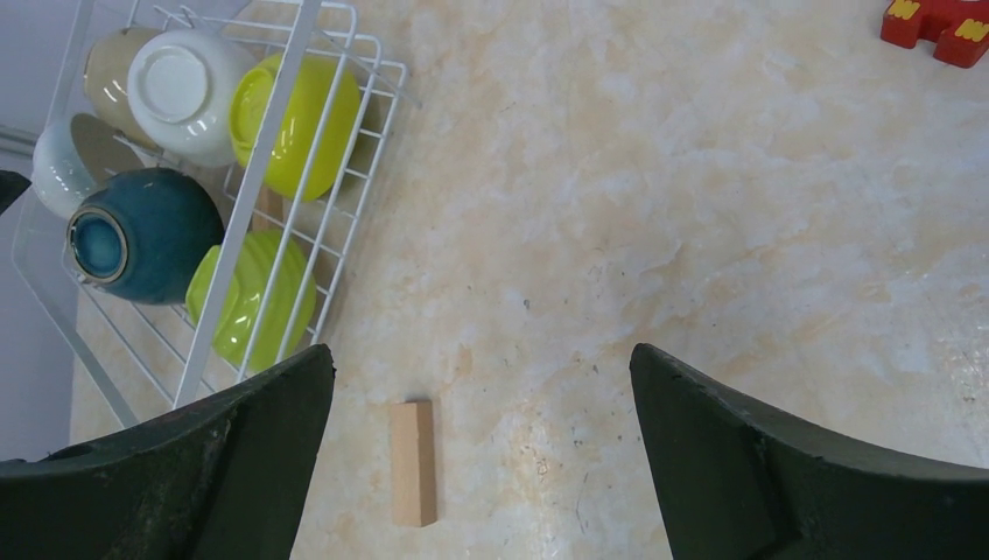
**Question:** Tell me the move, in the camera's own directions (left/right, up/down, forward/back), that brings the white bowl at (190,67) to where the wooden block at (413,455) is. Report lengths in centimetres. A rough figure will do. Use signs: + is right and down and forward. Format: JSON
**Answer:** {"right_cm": 18, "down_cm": 28, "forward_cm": -7}

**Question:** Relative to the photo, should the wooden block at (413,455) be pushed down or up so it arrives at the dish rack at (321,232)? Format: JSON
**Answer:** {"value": "up"}

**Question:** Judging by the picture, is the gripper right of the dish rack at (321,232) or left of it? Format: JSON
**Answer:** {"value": "right"}

